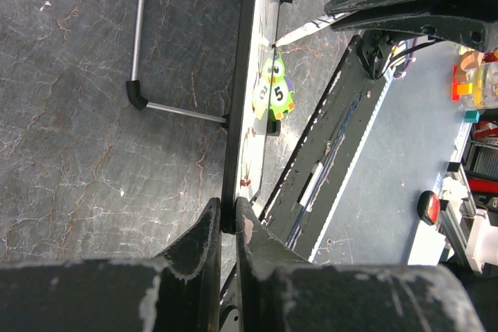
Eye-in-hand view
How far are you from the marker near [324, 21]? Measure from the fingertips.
19.2 centimeters

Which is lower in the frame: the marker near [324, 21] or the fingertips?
the fingertips

